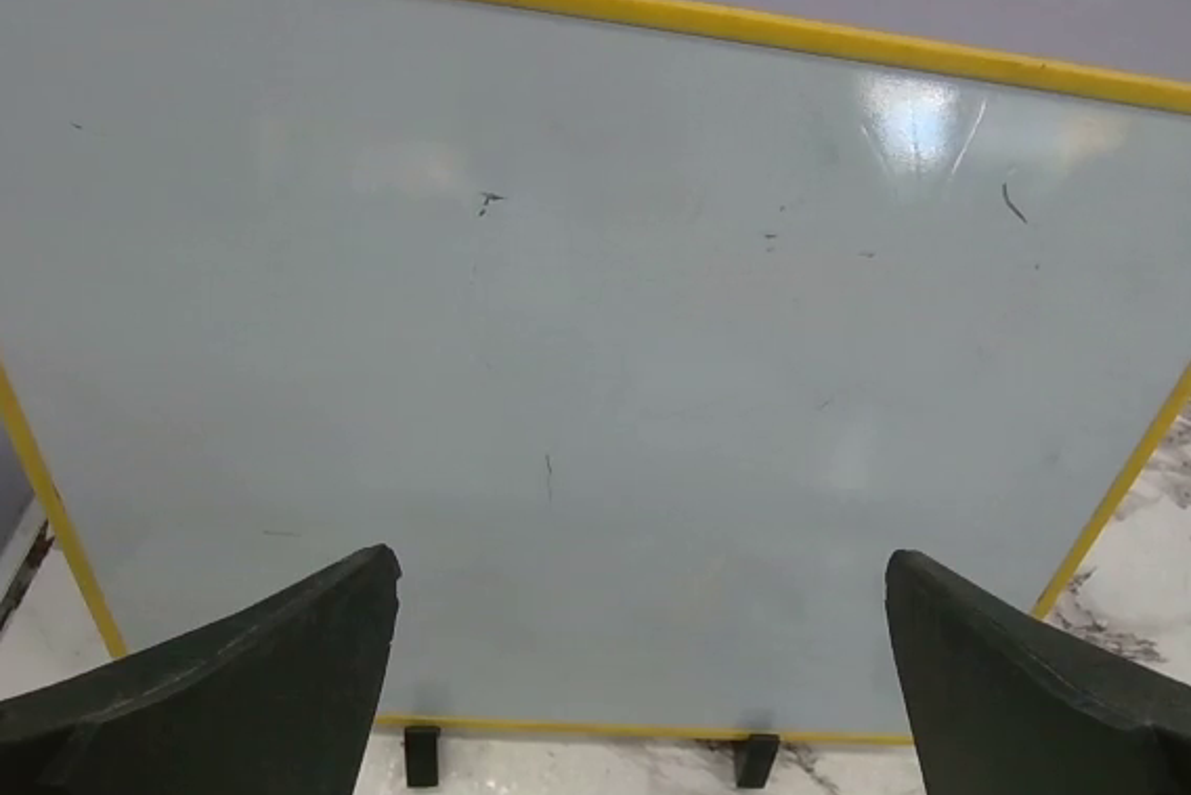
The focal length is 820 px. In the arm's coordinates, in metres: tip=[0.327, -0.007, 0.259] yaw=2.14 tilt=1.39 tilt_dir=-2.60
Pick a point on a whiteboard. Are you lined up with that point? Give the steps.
Whiteboard: at (644, 328)
Going straight down, the gripper lands at: (561, 777)
Offset right in the picture ≈ 0.004 m
Offset up in the picture ≈ 0.089 m
Picture right, in the arm's axes = (cos(yaw), sin(yaw)) = (cos(2.14), sin(2.14)) = (-0.539, 0.842)
Picture up, in the arm's axes = (-sin(yaw), cos(yaw)) = (-0.842, -0.539)
Move = offset right · picture right + offset up · picture up = 0.004 · (-0.539, 0.842) + 0.089 · (-0.842, -0.539) = (-0.077, -0.045) m
Target = tip + move = (0.327, -0.007) + (-0.077, -0.045) = (0.250, -0.052) m
Distance to move = √((-0.077)² + (-0.045)²) = 0.089 m
Lined up (within 0.02 m)? 0.089 ≥ 0.02, so no
